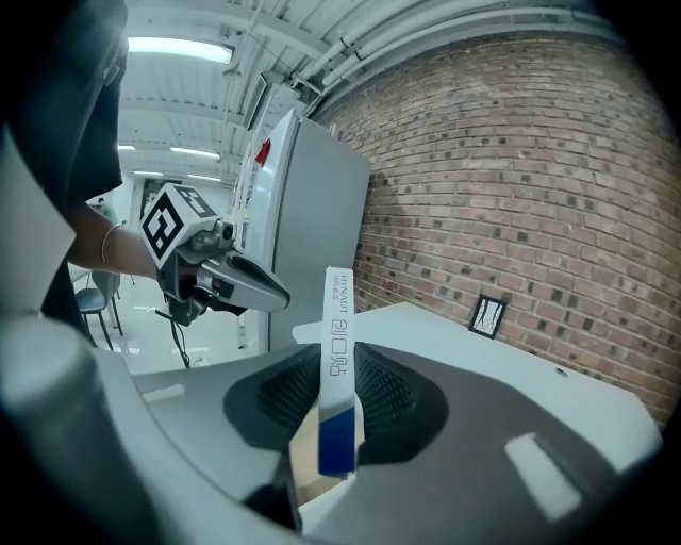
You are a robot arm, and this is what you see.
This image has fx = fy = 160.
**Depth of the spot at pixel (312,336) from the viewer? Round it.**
40 centimetres

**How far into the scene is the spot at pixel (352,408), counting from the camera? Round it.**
10 centimetres

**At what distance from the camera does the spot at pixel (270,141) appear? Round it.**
68 centimetres

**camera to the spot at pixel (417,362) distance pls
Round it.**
7 centimetres

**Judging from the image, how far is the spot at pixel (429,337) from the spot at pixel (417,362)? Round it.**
50 centimetres

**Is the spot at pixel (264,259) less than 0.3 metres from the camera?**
no

